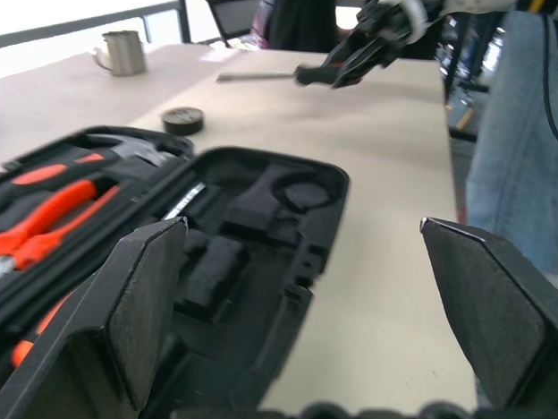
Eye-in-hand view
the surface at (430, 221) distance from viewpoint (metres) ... 0.099
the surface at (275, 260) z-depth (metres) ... 0.229
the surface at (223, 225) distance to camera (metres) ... 0.254
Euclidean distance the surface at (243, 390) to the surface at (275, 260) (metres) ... 0.096
